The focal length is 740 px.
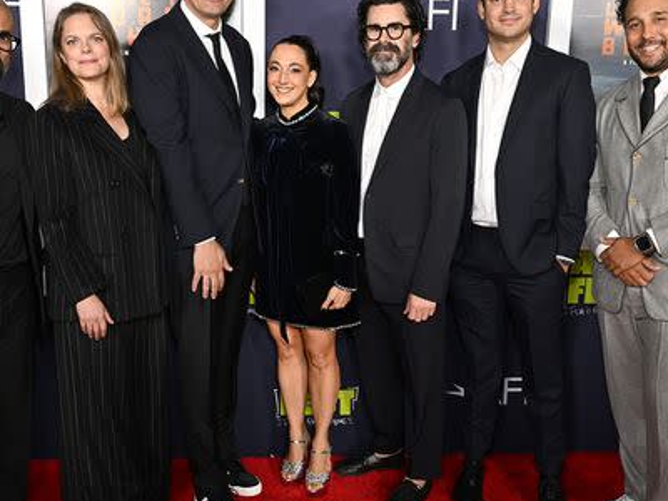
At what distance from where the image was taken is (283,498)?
118 inches

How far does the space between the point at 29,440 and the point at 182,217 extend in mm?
931

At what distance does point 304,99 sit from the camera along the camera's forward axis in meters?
2.73

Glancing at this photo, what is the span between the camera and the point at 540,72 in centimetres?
273

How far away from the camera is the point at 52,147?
222 centimetres

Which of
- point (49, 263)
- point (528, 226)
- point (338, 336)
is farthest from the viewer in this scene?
point (338, 336)

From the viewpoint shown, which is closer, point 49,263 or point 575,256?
point 49,263

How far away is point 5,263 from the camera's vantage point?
88.4 inches

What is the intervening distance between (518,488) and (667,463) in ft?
2.37

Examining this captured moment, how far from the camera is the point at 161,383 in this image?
2.57 meters

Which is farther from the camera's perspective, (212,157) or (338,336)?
(338,336)

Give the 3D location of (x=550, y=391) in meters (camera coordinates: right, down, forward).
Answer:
(0.82, 0.54, 2.92)

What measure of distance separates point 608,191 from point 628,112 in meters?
0.28

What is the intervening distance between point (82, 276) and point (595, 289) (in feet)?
5.98

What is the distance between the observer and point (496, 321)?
117 inches

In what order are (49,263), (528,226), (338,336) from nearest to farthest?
(49,263)
(528,226)
(338,336)

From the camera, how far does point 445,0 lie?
319 centimetres

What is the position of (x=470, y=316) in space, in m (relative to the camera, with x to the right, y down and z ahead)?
(0.53, 0.26, 2.97)

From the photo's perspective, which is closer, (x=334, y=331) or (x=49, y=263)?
(x=49, y=263)

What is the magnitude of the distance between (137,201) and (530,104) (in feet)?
4.62

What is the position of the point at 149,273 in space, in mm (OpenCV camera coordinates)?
(-614, 75, 2430)

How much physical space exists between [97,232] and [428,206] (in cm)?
117

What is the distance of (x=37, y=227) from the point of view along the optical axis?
2.35m
